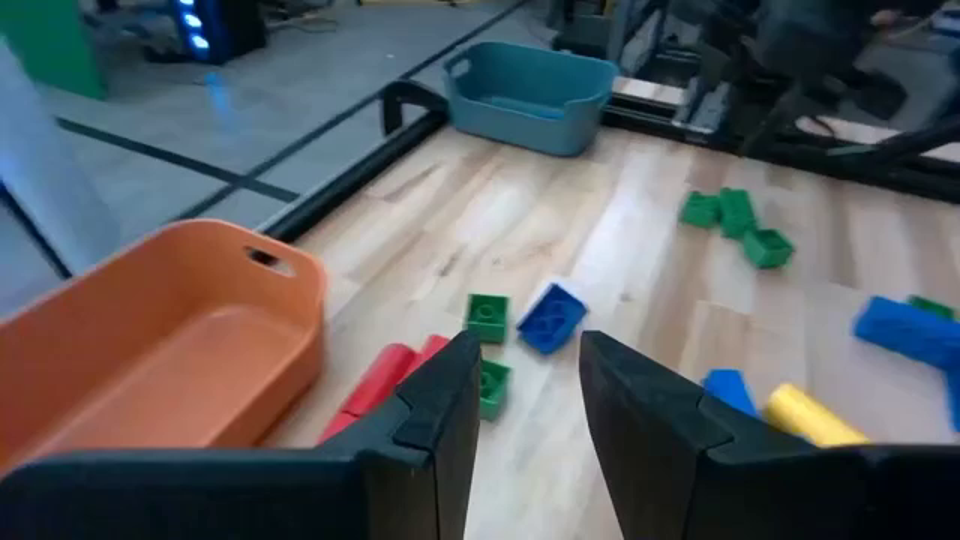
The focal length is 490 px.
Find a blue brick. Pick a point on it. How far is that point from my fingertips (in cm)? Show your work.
Where the fingertips would meet: pixel (529, 359), depth: about 11.0 cm
Blue brick: pixel (897, 327), depth: about 37.8 cm
Ahead = object depth - fingertip depth = 37.8 - 11.0 = 26.8 cm
Right of the fingertips: about 31.5 cm
Down from the fingertips: about 2.3 cm
Distance = sqrt(ahead^2 + right^2 + down^2) = sqrt(26.8^2 + 31.5^2 + 2.3^2) = 41.4 cm
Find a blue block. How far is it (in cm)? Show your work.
Location: (558, 312)
Edges: (531, 344), (572, 296)
Size in the image = sqrt((572 - 531)^2 + (344 - 296)^2) = 63 px
Real size: about 4.9 cm
Distance = focal length * real size / size in the image = 490 * 4.9 / 63 = 38.1 cm
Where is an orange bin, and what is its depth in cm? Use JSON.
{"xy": [161, 357], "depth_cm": 35.1}
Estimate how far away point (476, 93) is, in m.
0.699
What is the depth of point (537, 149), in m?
0.609
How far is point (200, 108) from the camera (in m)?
2.725
